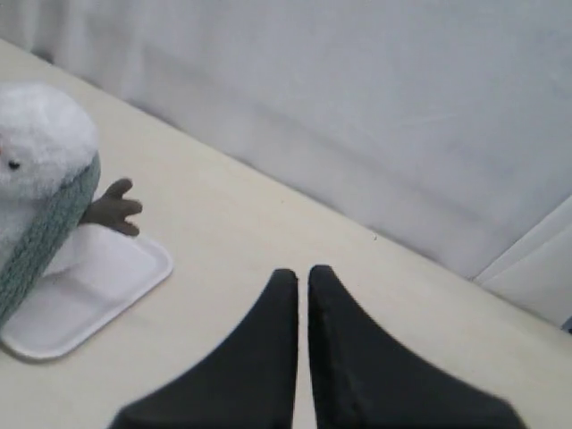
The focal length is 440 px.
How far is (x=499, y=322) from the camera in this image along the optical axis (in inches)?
30.07

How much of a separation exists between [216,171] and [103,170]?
193 millimetres

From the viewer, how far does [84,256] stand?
17.69 inches

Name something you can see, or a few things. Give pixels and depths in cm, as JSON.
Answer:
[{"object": "plush snowman", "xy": [40, 134], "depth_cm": 35.6}]

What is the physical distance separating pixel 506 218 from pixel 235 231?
46.5 centimetres

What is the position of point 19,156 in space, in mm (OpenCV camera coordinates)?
(-209, -32, 350)

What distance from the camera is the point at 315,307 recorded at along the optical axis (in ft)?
0.308

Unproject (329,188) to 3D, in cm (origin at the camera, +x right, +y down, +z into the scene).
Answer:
(8.1, -1.6, 80.8)

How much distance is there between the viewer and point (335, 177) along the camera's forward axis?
0.795 m

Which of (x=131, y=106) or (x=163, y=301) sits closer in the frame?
(x=163, y=301)

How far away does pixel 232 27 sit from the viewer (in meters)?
0.713

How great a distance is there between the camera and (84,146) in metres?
0.386

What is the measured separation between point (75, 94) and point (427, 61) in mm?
580

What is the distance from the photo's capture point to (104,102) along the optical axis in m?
0.776

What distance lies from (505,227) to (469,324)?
0.595 ft

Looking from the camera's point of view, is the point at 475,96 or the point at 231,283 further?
the point at 475,96

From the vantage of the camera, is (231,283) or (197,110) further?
(197,110)

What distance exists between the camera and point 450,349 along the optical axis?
2.118 feet
